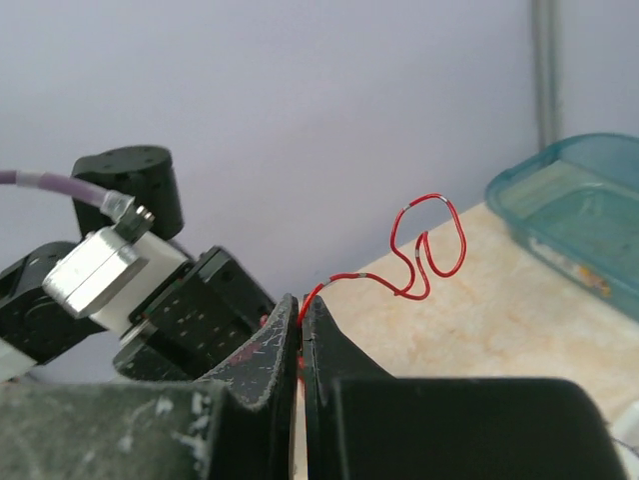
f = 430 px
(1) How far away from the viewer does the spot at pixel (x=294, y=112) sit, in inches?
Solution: About 25.7 inches.
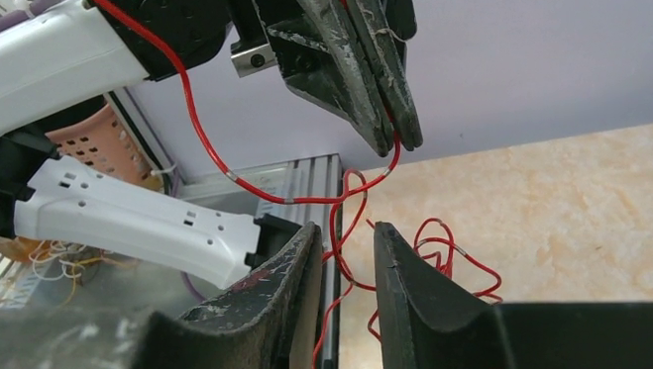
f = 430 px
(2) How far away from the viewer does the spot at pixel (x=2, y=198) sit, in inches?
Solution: About 14.2 inches.
